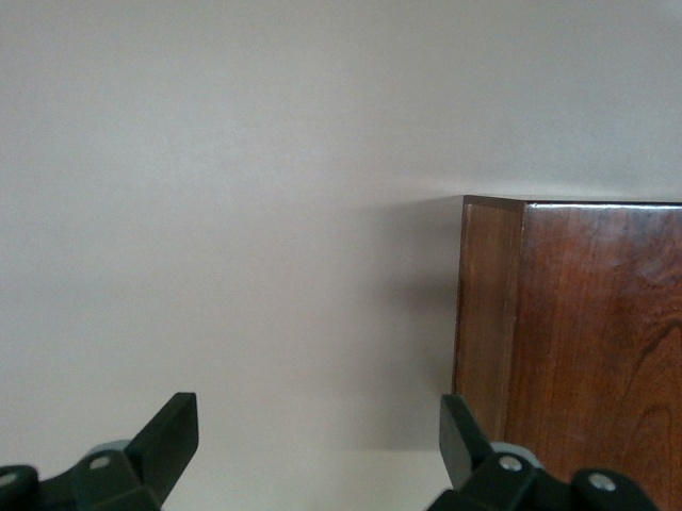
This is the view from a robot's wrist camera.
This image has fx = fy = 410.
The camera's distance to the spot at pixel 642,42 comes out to 55.0 cm.
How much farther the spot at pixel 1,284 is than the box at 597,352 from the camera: 21.6 cm.
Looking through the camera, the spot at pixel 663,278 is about 39.2 cm away.
